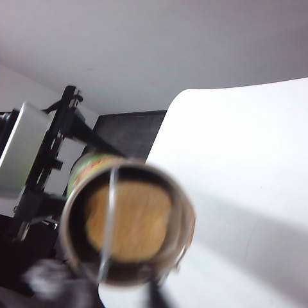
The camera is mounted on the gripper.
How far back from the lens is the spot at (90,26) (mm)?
Approximately 1161 millimeters.
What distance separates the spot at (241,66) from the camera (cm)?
Approximately 108.4 centimeters.
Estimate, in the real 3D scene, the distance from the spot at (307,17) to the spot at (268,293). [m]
Approximately 0.704 meters.
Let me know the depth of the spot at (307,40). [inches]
Approximately 32.7 inches.
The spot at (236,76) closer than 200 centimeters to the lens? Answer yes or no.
Yes.
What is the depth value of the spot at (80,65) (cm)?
Approximately 158.6 centimeters.
